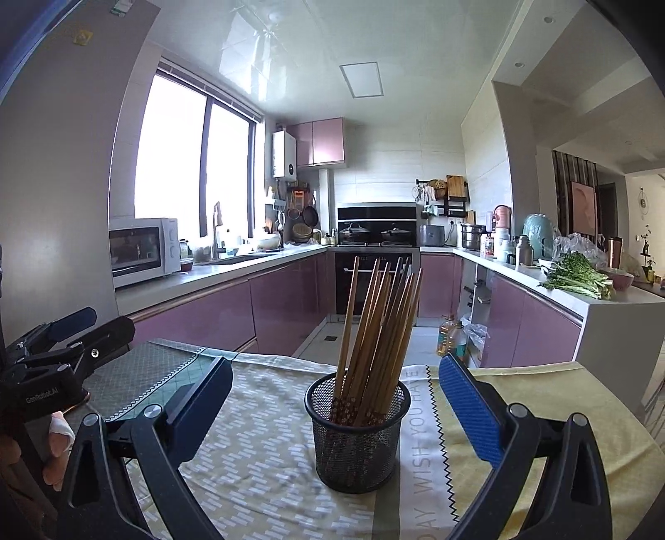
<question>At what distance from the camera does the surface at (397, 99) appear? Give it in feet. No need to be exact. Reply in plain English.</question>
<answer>Close to 6ft.</answer>
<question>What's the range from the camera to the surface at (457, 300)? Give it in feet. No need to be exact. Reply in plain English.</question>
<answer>Maybe 7ft.</answer>
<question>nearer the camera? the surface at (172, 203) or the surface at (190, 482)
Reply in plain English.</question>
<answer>The nearer one is the surface at (190, 482).</answer>
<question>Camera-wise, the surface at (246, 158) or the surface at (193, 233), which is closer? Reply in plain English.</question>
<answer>The surface at (193, 233), by the look of it.</answer>
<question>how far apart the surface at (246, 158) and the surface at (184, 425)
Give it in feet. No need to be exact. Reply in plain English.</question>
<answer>About 9ft, straight-line.</answer>
